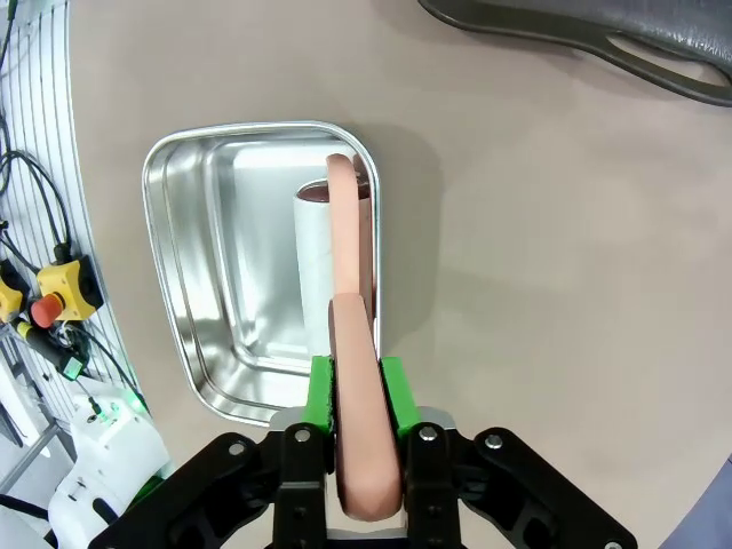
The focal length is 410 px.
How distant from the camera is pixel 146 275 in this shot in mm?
292

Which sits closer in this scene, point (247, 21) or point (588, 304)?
point (247, 21)

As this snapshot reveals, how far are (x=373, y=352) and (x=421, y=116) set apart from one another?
133 mm

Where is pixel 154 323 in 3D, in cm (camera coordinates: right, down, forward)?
(-17.6, 3.5, 31.1)

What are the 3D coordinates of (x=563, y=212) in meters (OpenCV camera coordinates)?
(0.111, -0.039, 0.217)

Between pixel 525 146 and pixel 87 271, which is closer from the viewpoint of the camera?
pixel 525 146

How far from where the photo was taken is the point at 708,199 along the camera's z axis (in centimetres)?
19.2

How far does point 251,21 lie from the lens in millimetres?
201

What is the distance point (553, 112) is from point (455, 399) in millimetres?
201

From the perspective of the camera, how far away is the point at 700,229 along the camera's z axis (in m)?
0.201

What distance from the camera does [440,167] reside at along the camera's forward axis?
8.70 inches

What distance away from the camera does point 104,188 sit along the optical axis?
266mm

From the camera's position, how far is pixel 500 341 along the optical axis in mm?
260

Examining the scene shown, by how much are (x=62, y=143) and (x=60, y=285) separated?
0.187 meters

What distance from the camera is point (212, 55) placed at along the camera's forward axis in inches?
8.41

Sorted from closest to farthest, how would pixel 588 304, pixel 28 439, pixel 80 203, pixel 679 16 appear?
pixel 679 16, pixel 588 304, pixel 80 203, pixel 28 439

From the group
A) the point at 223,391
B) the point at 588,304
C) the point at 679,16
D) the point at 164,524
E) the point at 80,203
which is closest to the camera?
the point at 164,524

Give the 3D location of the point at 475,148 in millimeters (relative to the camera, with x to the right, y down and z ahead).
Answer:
(58, -72, 213)

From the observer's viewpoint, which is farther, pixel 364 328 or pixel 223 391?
pixel 223 391

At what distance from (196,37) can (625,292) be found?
12.25 inches

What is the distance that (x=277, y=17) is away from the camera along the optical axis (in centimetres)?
19.9

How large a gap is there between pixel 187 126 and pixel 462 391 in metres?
0.259

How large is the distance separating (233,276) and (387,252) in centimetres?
10.6
